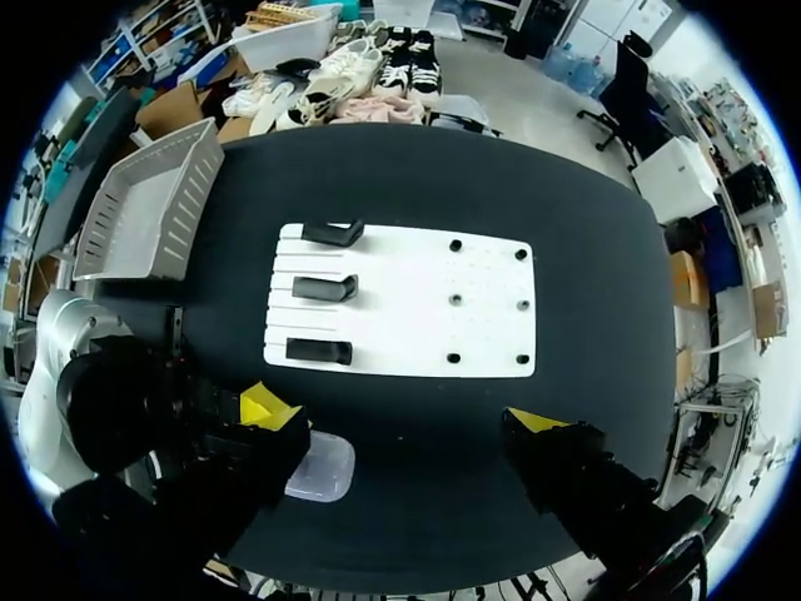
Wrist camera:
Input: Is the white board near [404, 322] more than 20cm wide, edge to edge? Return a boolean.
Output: false
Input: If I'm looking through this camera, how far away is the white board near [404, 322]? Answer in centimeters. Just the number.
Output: 26.8
